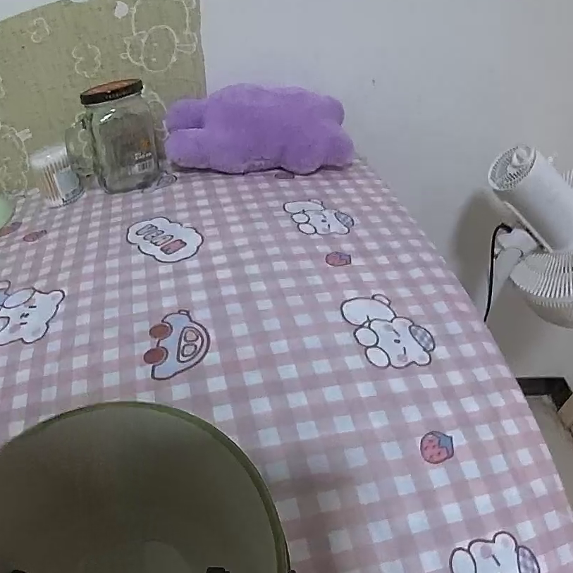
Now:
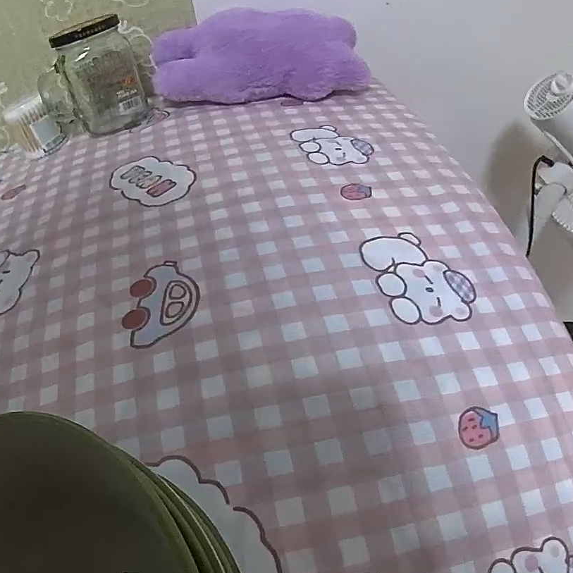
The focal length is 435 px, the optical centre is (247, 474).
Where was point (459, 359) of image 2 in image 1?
[421, 395]
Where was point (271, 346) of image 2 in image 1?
[270, 382]
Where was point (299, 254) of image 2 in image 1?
[291, 310]
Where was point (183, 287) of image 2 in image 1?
[196, 333]
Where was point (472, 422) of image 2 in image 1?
[432, 443]
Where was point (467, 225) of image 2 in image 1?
[430, 288]
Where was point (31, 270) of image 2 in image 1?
[57, 307]
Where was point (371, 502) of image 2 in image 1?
[352, 503]
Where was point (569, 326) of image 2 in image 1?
[528, 379]
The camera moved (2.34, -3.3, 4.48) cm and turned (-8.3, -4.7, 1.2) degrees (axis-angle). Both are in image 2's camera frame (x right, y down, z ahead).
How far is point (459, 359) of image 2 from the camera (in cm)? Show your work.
In image 1: (421, 395)
Lens distortion: too large to triangulate
Depth by eye ≈ 21.3 cm
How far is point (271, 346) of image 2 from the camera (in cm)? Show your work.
In image 1: (270, 382)
Lens distortion: small
With the camera's turn undone = (270, 382) rotated by (8.3, 4.7, -1.2) degrees = (305, 312)
Disparity in x = 305 − 271 = 34 px
Pixels from centre = 305 − 247 = 58 px
Depth = (focal length × move right − pixels from centre × move ahead) / disparity = (435 × 2.34 − 58 × 4.48) / 34 = (1017.9 − 259.84) / 34 = 758.06 / 34 = 22.3 cm
